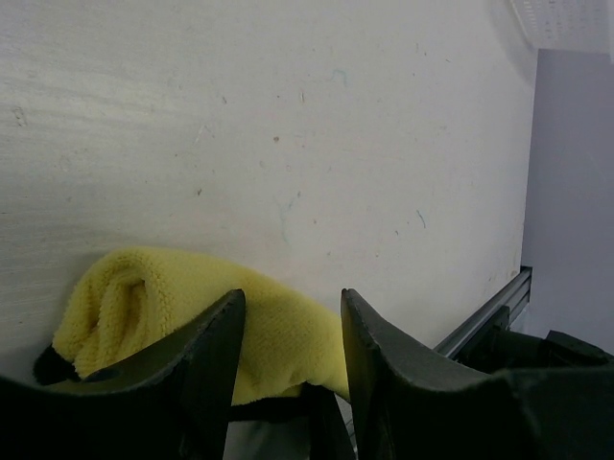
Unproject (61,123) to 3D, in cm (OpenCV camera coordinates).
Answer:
(-7.6, -3.3, 11.2)

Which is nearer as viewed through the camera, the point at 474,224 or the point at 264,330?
the point at 264,330

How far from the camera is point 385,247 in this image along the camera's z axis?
10.79 inches

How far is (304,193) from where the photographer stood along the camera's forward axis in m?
0.200

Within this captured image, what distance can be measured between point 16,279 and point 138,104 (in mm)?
67

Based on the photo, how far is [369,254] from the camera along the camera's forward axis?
10.14 inches

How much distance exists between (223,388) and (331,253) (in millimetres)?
127

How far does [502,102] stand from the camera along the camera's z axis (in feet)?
1.557

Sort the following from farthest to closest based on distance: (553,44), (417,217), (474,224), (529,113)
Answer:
(529,113) > (553,44) > (474,224) > (417,217)

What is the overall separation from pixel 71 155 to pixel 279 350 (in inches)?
3.96

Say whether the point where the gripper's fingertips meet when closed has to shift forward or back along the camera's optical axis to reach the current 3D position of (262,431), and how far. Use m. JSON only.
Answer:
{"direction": "forward", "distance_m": 0.043}

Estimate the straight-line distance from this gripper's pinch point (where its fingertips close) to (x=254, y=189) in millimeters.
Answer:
54

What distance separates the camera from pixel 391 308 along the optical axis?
0.292 meters

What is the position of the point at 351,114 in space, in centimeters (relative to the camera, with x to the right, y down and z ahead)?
(2.3, -7.2, 22.5)

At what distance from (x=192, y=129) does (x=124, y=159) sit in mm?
30

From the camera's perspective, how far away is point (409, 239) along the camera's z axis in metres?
0.303

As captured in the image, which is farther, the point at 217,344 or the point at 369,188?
the point at 369,188

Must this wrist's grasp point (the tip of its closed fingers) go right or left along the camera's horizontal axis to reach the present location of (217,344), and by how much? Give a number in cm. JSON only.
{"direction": "left", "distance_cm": 1.8}

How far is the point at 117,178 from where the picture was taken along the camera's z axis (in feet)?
0.412

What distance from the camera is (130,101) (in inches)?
4.98

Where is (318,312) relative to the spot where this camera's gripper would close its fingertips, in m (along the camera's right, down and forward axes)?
(0.011, 0.010, 0.015)

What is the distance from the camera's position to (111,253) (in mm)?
115

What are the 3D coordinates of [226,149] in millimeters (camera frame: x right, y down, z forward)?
(-37, -35, 159)

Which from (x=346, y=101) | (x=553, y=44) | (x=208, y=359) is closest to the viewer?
(x=208, y=359)

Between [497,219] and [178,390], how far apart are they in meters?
0.524

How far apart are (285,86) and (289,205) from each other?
0.058 m

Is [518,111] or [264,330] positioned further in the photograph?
[518,111]
